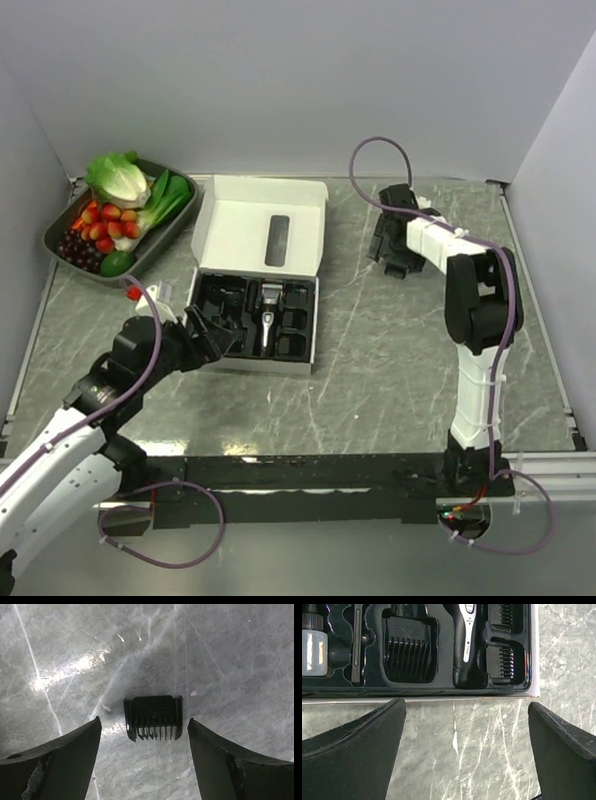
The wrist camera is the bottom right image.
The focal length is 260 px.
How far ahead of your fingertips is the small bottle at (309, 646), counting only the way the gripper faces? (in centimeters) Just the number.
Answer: 4.4
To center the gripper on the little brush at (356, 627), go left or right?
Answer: left
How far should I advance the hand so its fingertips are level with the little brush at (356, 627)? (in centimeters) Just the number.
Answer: 7.1
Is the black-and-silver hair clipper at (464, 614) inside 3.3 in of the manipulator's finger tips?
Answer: Nope
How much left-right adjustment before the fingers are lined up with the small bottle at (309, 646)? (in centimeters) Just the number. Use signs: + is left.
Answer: 10.9
